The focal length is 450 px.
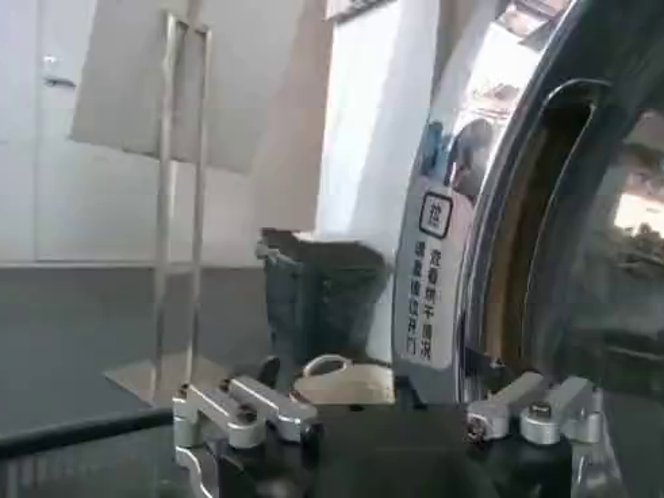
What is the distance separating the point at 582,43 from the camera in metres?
0.183

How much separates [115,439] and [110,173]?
2671 millimetres

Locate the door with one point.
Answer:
(652, 272)

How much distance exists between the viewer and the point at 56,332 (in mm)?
1765

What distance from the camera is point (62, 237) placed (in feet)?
9.471

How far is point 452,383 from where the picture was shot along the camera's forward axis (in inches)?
9.09

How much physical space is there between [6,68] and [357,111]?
2.120 meters

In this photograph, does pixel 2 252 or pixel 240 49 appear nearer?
pixel 240 49

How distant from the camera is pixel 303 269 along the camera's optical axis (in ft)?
4.760

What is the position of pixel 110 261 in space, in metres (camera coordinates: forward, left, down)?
(3.049, 1.465, 0.086)

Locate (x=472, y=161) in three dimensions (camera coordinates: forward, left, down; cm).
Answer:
(21.7, -6.9, -4.3)

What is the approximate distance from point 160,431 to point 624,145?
71.5 centimetres

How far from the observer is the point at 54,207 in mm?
2836

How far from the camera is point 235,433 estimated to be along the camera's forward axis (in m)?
0.132

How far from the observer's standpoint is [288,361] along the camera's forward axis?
1.601 meters

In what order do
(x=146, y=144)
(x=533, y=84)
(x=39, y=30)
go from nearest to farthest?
(x=533, y=84)
(x=146, y=144)
(x=39, y=30)

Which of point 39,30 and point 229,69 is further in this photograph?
point 39,30

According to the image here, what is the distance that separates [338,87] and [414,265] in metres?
1.788
